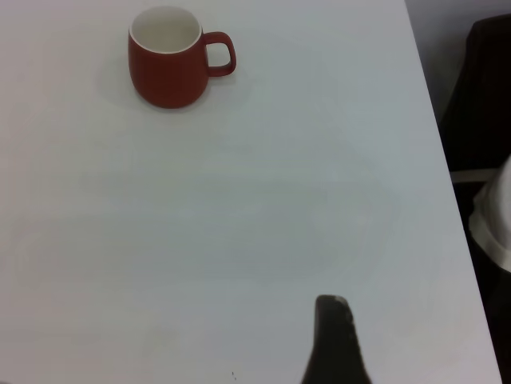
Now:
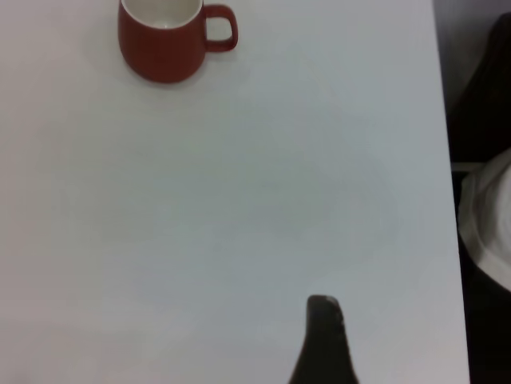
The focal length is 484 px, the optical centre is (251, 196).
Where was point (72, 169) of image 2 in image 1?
[96, 188]
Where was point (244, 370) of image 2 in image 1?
[273, 354]
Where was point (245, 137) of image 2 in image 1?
[251, 146]
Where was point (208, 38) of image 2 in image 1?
[209, 64]
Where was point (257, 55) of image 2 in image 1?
[254, 76]
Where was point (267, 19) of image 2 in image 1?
[260, 46]
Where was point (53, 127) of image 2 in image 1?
[76, 154]
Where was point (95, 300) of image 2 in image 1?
[126, 301]
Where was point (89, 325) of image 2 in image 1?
[122, 324]
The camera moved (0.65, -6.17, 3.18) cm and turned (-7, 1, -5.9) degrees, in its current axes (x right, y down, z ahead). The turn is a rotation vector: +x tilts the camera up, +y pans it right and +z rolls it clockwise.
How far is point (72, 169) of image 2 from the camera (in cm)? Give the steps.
Same point in image 1: (96, 188)
Lens distortion: small
Corrected for the turn = (96, 188) rotated by (7, -1, 5.9) degrees = (90, 112)
Shift in y = 112 - 169 = -57 px
Pixels from centre = 112 - 196 = -84 px
Depth = (focal length * move down - pixels from centre * move ahead) / shift = (484 * (-6.17) - (-84) * 3.18) / (-57) = (-2986.28 - (-267.12)) / (-57) = -2719.16 / (-57) = 47.7 cm
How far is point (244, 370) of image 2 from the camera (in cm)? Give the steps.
Same point in image 1: (273, 354)
Lens distortion: small
Corrected for the turn = (273, 354) rotated by (7, -1, 5.9) degrees = (251, 292)
Shift in y = 292 - 370 = -78 px
Pixels from centre = 292 - 196 = 96 px
Depth = (focal length * move down - pixels from centre * move ahead) / shift = (484 * (-6.17) - 96 * 3.18) / (-78) = (-2986.28 - 305.28) / (-78) = -3291.56 / (-78) = 42.2 cm
